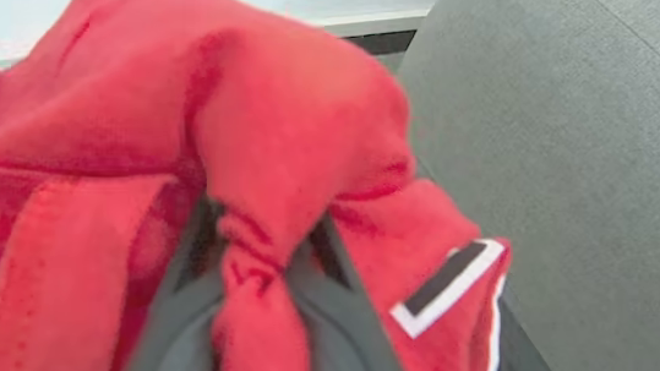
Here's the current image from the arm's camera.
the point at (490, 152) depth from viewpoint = 505 millimeters.
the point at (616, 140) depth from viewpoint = 423 millimeters.
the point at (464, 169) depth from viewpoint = 532 millimeters.
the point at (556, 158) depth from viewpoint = 457 millimeters.
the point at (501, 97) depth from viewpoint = 488 millimeters.
